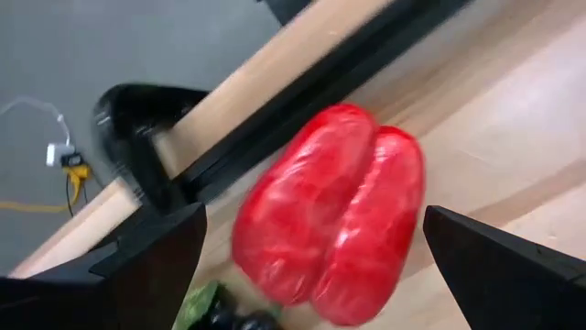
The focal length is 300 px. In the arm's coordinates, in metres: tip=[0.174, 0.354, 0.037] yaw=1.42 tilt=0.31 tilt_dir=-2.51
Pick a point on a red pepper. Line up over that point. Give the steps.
Red pepper: pixel (324, 227)
Spot straight below the gripper: (322, 217)
Offset right in the image ≈ 0.001 m
Offset up in the image ≈ -0.004 m
Image right, in the arm's axes = (cos(yaw), sin(yaw)) = (cos(1.42), sin(1.42)) = (0.150, 0.989)
Image up, in the arm's axes = (-sin(yaw), cos(yaw)) = (-0.989, 0.150)
Move = offset right × image right + offset up × image up = 0.001 × (0.150, 0.989) + (-0.004) × (-0.989, 0.150) = (0.004, 0.000) m
New position = tip + move = (0.174, 0.354) + (0.004, 0.000) = (0.178, 0.354) m
Distance to move = √(0.004² + 0.000²) = 0.004 m
Lined up already (within 0.02 m)? 0.004 < 0.02, so yes
